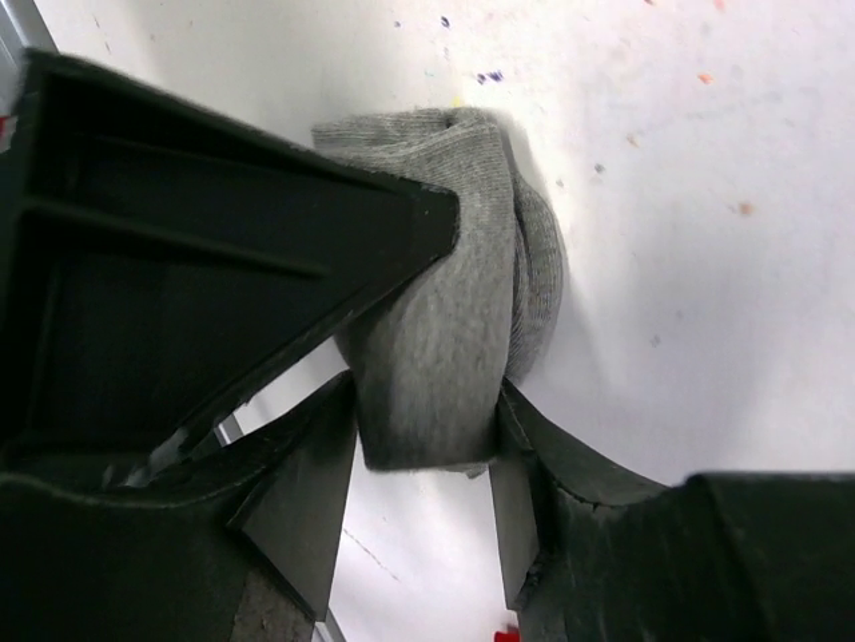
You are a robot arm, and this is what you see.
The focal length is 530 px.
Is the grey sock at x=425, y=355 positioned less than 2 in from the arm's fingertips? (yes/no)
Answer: Yes
